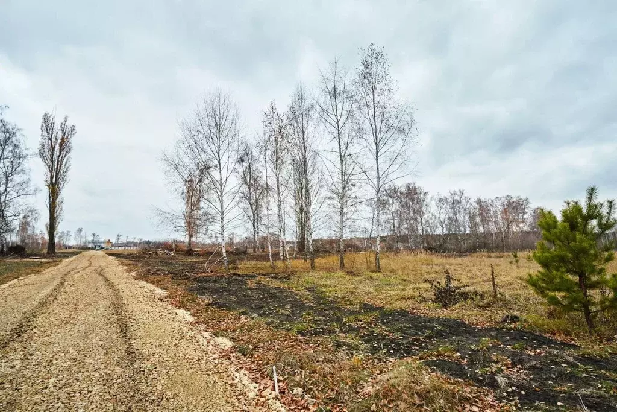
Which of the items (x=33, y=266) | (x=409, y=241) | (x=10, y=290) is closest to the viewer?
(x=10, y=290)

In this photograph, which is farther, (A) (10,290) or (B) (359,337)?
(A) (10,290)

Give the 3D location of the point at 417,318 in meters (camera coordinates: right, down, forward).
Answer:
(3.06, 3.15, 7.65)

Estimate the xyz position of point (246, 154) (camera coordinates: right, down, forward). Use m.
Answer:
(-5.35, -4.45, 23.50)

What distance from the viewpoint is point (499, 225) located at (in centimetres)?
5409

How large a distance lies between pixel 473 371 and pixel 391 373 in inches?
57.8

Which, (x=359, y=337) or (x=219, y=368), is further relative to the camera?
(x=359, y=337)

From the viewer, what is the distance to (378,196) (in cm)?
1622

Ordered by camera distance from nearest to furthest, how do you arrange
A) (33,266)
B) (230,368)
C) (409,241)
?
(230,368) → (33,266) → (409,241)

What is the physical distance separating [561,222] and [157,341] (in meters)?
9.70

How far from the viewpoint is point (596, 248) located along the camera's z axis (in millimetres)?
6211

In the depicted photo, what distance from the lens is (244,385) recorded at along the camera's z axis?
4.46 metres

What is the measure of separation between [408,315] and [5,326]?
1023cm

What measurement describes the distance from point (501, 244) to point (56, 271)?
2335 inches

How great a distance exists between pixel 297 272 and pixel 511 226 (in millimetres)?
56265

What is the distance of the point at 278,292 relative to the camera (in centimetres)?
1149

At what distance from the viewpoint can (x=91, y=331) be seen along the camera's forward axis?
6.38 metres

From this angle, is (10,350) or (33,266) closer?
(10,350)

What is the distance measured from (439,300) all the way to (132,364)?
344 inches

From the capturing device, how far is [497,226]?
5422cm

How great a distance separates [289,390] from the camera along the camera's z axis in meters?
4.23

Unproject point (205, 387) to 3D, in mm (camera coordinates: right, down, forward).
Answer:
(-1649, 2894, 4367)

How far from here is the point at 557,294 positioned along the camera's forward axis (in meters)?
8.34
